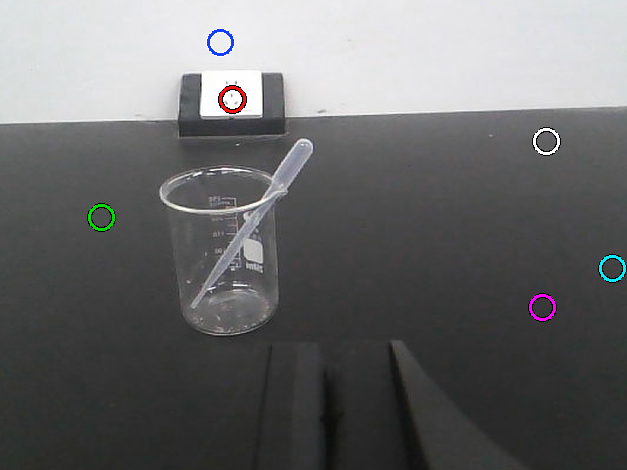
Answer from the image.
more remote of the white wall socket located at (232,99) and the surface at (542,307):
the white wall socket located at (232,99)
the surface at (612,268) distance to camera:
46.3 centimetres
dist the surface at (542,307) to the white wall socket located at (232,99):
55.5 centimetres
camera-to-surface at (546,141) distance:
76.3 centimetres
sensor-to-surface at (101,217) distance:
58.6 centimetres
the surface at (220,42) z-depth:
84.9 centimetres
